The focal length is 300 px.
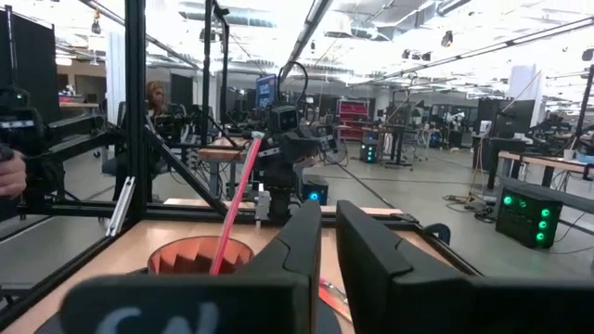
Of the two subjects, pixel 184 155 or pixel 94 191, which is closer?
pixel 184 155

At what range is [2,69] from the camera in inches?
66.05

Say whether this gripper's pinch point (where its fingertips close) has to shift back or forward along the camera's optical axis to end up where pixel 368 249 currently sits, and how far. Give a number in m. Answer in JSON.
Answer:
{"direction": "back", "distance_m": 0.041}

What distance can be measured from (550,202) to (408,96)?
8.082 ft

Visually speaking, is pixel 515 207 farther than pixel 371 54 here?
No

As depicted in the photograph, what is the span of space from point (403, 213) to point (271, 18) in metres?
3.572

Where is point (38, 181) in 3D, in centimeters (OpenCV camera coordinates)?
(-61.1, 4.2, 70.2)

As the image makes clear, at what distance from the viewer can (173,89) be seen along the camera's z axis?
3341 mm

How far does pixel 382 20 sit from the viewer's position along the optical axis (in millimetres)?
3768

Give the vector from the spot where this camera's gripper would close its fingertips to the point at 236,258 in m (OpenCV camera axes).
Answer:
(-0.066, 0.069, 0.168)

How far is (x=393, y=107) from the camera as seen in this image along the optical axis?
14.258ft

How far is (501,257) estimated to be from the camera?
205.6 centimetres

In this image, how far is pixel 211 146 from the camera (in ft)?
5.981

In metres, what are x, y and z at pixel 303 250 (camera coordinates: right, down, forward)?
(0.001, 0.019, 0.067)

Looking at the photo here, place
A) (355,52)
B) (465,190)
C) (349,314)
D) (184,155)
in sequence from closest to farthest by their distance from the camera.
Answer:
(349,314)
(184,155)
(465,190)
(355,52)

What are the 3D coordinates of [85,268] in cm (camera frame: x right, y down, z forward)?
(-34.9, 17.4, 49.2)

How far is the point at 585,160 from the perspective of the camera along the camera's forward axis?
2282 millimetres

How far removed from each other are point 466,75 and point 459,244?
2930 millimetres

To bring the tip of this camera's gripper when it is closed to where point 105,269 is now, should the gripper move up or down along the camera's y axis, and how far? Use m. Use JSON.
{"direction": "down", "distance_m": 0.157}

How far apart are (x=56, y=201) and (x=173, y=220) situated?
30.5 cm

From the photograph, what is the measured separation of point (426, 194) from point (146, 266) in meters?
3.263

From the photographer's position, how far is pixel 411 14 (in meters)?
3.716

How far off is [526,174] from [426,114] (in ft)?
6.055

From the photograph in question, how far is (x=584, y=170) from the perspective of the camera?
2.084 metres

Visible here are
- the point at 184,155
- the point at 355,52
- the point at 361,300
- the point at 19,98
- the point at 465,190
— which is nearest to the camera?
the point at 361,300

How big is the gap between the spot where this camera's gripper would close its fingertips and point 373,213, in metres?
0.734

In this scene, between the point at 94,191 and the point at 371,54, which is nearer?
the point at 94,191
